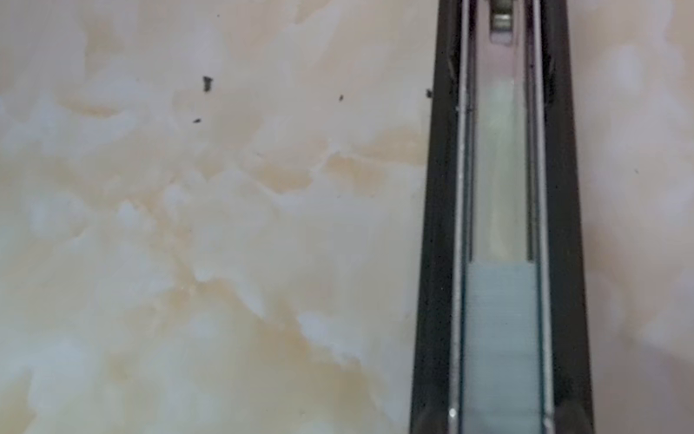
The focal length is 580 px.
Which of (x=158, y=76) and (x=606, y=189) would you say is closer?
(x=606, y=189)

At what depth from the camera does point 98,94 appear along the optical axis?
0.17 m

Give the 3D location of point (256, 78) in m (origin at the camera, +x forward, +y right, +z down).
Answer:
(0.159, -0.022, -0.035)

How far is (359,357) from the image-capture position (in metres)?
0.14

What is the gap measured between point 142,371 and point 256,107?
6.1cm

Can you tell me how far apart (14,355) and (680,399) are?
0.15 meters

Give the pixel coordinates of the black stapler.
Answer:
[501,128]

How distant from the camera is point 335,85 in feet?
0.50

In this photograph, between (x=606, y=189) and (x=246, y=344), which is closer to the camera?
(x=606, y=189)

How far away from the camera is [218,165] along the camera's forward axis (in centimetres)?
15.6

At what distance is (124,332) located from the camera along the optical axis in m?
0.15

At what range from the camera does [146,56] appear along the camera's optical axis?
0.563 feet

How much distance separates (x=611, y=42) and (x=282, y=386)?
0.10 metres

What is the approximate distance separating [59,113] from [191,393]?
0.08 metres

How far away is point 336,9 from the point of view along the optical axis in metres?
0.16

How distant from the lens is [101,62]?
17.6 cm

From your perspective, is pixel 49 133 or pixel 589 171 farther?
pixel 49 133

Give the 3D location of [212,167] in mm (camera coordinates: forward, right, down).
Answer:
(157, -31, -13)
